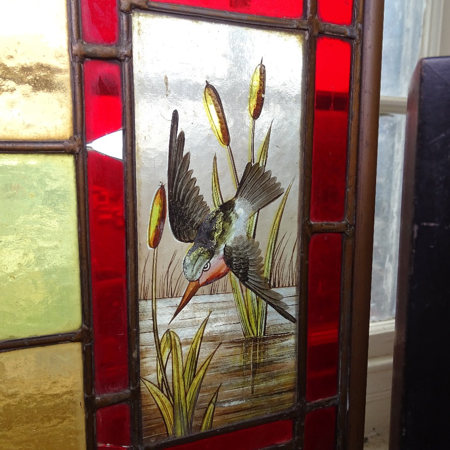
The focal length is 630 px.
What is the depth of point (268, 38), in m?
0.684
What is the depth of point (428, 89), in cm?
43.2
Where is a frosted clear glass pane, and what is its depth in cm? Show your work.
Position in the image: (386, 217)
Edges: (381, 319), (395, 114)
Span in the image = √((395 - 381)² + (319 - 114)²) = 205 px
Real span ≈ 30.0 cm
Depth = focal length · real span / span in the image = 630 · 30.0 / 205 = 92.2 cm
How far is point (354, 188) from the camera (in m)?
0.748
